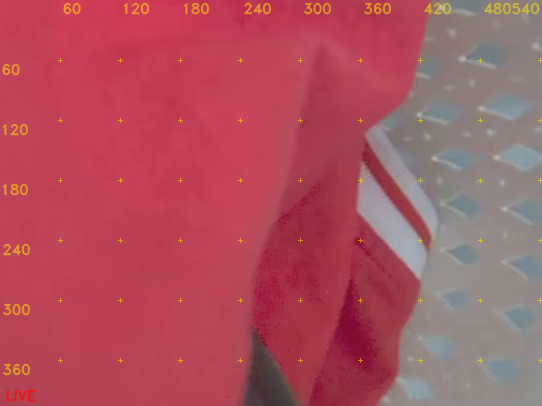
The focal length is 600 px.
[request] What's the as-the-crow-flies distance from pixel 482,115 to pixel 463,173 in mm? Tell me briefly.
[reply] Around 15 mm, point to point.
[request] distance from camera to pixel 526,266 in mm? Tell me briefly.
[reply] Estimated at 139 mm.
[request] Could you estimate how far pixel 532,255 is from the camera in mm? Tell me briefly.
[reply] 139 mm.
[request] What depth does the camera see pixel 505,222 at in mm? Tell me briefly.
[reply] I'd say 142 mm.
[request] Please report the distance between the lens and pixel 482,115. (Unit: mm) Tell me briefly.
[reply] Somewhere near 135 mm.
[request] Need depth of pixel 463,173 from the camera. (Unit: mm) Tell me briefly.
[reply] 144 mm or so.
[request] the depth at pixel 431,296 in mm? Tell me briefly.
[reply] 153 mm.
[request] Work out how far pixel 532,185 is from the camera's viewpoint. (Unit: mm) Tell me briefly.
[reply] Depth: 136 mm.
